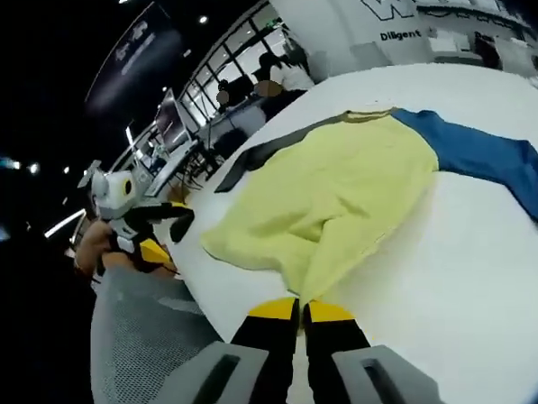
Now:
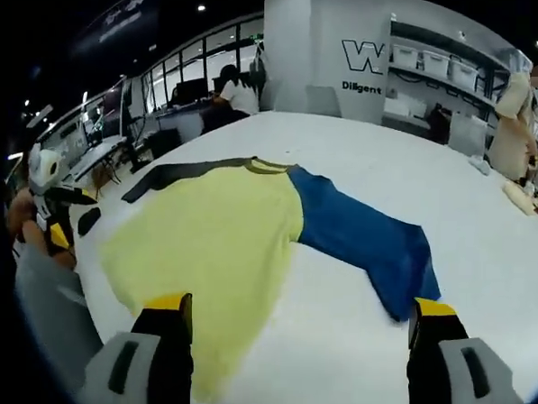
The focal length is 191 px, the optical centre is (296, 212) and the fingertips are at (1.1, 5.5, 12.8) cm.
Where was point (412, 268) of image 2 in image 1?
[537, 176]
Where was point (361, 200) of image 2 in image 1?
[469, 126]
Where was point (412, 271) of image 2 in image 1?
out of view
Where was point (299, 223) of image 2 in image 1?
[431, 153]
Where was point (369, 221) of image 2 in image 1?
[484, 142]
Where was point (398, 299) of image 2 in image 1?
[537, 206]
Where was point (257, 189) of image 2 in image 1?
[367, 135]
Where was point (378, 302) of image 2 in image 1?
[522, 210]
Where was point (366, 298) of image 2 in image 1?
[513, 209]
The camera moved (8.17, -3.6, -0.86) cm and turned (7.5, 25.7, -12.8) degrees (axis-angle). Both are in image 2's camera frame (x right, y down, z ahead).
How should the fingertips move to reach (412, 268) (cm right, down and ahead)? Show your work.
In image 1: (537, 176)
Lens distortion: too large to triangulate
Depth: about 20.9 cm
Right of the camera: about 15.2 cm
Down from the camera: about 7.3 cm
Offset = (right, down, depth) - fingertips = (15.2, 7.3, 20.9) - (1.1, 5.5, 12.8) = (14.1, 1.8, 8.1) cm
Between the fingers? no
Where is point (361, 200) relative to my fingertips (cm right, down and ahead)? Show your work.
In image 1: (469, 126)
Lens distortion: too large to triangulate
Depth: about 33.8 cm
Right of the camera: about 12.1 cm
Down from the camera: about -2.2 cm
Offset = (right, down, depth) - fingertips = (12.1, -2.2, 33.8) - (1.1, 5.5, 12.8) = (11.0, -7.7, 21.0) cm
Between the fingers? no
